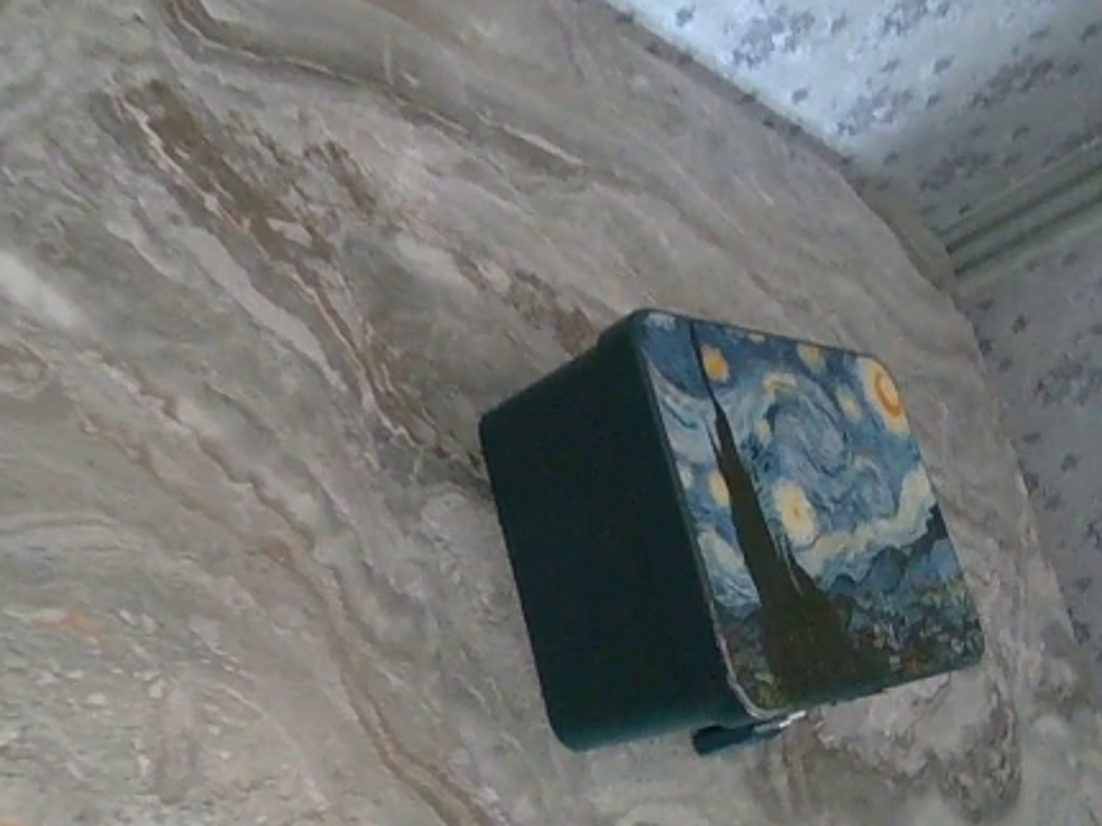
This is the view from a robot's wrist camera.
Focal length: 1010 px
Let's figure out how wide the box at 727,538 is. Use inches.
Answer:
That'd be about 5.1 inches.
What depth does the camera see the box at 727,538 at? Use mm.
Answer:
Close to 297 millimeters.
